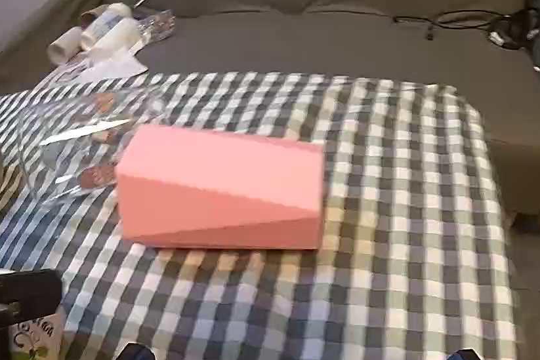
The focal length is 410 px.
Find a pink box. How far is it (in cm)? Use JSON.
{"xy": [187, 185], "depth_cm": 17.4}
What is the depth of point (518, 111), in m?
0.627
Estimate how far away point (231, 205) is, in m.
0.177
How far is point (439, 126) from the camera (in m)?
0.274
